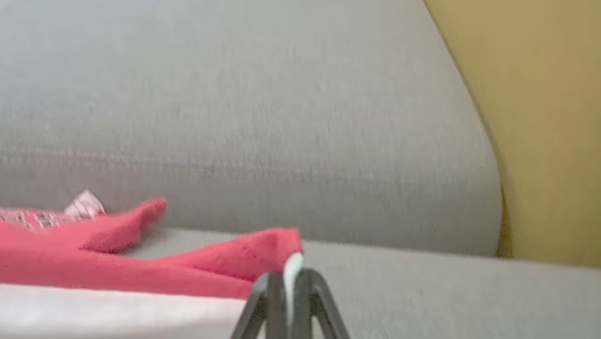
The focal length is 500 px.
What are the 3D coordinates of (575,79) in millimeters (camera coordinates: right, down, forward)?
(218, -70, 421)

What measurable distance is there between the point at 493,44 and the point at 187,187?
14.68 inches

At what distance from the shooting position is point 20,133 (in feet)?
1.34

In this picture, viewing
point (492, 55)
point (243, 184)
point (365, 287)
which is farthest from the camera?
point (492, 55)

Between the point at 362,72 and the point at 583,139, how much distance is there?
0.21 metres

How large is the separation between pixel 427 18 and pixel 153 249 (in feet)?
1.76

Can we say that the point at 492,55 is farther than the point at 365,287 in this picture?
Yes

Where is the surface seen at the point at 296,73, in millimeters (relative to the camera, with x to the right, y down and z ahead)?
(-4, -87, 489)

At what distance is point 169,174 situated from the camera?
0.41 meters

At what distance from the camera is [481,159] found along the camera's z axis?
0.47 metres

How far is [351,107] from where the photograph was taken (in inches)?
18.38

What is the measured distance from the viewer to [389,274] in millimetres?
290

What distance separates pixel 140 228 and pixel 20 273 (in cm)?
13.5

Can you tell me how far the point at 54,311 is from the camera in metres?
0.16

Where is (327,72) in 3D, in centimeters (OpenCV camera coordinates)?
(2.6, -9.0, 50.3)

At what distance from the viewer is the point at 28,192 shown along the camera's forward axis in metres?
0.40

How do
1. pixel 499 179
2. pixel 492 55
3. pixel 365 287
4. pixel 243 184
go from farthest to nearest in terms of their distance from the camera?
pixel 492 55 → pixel 499 179 → pixel 243 184 → pixel 365 287

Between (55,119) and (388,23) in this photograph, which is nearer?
(55,119)

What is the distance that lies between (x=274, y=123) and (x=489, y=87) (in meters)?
0.26

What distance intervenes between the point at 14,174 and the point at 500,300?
0.37 m

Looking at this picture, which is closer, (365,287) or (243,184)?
(365,287)

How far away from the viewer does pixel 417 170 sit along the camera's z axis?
0.43m

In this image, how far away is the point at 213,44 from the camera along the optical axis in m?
0.51
